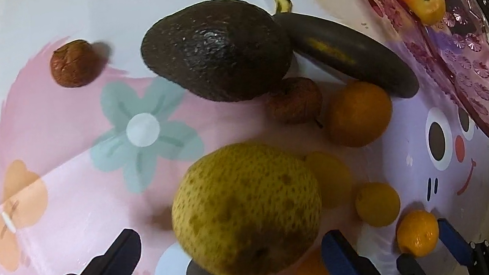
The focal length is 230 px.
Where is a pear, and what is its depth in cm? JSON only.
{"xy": [247, 211], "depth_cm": 8.3}
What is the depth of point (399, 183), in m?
0.16
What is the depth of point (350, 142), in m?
0.13
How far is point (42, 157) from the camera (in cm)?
12.5
